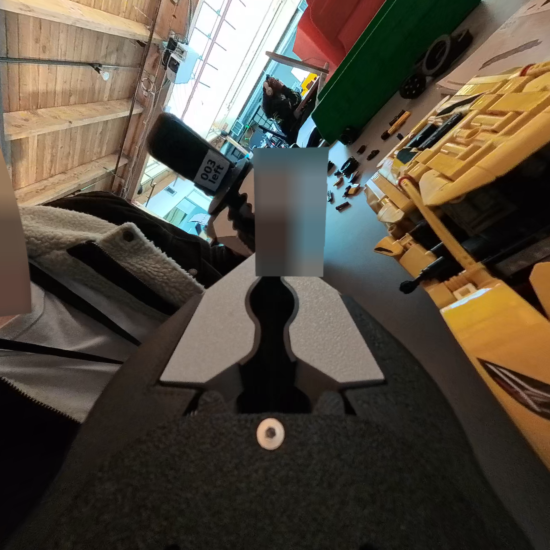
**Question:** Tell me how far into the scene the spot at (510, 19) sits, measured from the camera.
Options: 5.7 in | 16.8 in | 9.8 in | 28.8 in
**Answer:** 9.8 in

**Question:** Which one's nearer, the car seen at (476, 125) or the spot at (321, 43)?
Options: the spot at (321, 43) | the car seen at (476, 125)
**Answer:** the car seen at (476, 125)

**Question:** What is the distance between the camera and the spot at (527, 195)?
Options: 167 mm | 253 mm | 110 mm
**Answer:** 110 mm

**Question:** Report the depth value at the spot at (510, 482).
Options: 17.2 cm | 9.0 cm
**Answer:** 9.0 cm

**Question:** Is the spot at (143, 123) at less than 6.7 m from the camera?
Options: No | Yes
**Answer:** Yes

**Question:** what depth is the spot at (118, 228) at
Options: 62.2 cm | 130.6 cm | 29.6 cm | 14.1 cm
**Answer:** 29.6 cm

